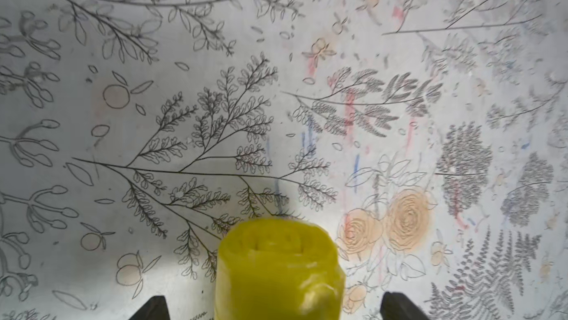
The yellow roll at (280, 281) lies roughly 0.4 inches from the fingertips.
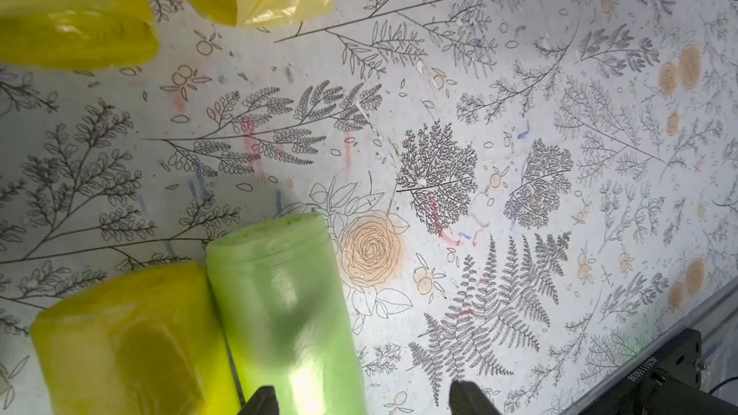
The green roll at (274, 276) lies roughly 1.9 inches from the fingertips.
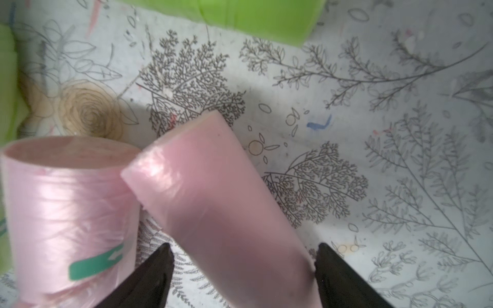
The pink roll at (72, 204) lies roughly 3.2 inches from the fingertips.
